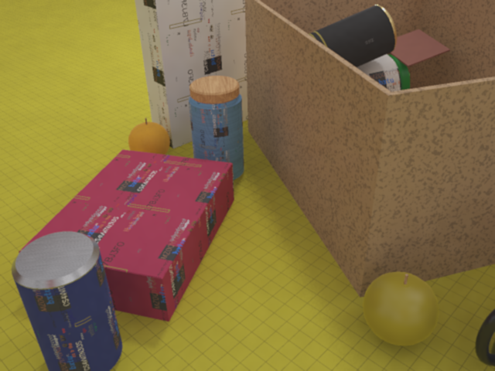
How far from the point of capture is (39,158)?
764 millimetres

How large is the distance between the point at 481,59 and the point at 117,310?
0.580 metres

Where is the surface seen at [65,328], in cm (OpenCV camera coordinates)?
(-14.2, 11.2, 38.4)

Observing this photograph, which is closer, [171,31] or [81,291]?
[81,291]

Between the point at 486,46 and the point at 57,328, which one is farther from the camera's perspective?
the point at 486,46

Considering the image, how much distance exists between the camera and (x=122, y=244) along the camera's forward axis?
0.493 m

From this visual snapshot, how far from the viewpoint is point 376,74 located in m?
0.697

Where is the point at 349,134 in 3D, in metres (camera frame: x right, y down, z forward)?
(0.096, -0.048, 0.461)

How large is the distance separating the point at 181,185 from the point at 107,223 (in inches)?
3.99

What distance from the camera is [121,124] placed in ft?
2.818

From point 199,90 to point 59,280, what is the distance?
33.4 cm

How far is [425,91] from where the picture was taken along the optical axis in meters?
0.393

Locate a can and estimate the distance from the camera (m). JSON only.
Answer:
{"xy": [69, 302], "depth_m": 0.372}

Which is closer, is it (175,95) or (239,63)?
(175,95)

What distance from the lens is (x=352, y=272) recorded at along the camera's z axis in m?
0.512

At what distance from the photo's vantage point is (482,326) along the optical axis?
14.95 inches

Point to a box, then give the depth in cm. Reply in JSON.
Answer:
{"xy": [150, 225], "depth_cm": 51.8}

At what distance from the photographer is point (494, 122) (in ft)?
1.417

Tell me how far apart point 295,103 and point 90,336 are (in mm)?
343
